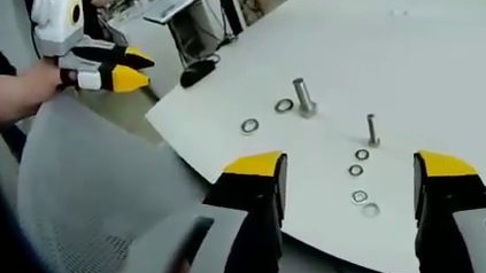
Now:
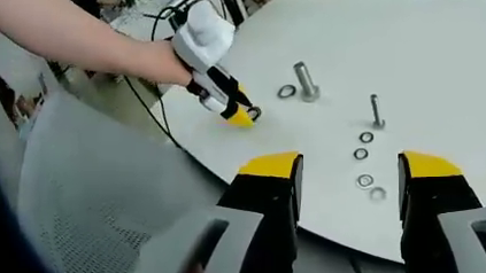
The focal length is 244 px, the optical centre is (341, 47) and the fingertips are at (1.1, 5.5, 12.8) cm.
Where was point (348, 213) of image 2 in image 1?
[341, 227]
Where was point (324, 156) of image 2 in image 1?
[319, 170]
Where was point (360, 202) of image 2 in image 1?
[353, 217]
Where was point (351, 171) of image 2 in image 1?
[345, 186]
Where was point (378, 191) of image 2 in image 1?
[372, 206]
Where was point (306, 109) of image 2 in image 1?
[303, 124]
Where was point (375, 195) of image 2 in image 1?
[368, 211]
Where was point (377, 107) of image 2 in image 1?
[373, 126]
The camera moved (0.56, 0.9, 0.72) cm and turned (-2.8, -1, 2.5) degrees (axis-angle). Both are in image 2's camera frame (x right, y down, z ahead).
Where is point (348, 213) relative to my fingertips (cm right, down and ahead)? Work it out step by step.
In image 1: (341, 227)
Lens distortion: too large to triangulate
Depth ≈ 22.6 cm
Right of the camera ≈ 0.8 cm
Down from the camera ≈ 18.6 cm
From the fingertips = (right, down, depth) - fingertips = (0.8, 18.6, 22.6) - (1.1, 5.5, 12.8) = (-0.3, 13.1, 9.8) cm
Would closing now pinch that exact spot? no
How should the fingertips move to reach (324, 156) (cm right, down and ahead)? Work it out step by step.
In image 1: (319, 170)
Lens distortion: too large to triangulate
Depth ≈ 29.9 cm
Right of the camera ≈ -2.2 cm
Down from the camera ≈ 14.4 cm
From the fingertips = (right, down, depth) - fingertips = (-2.2, 14.4, 29.9) - (1.1, 5.5, 12.8) = (-3.3, 8.9, 17.1) cm
Would closing now pinch that exact spot? no
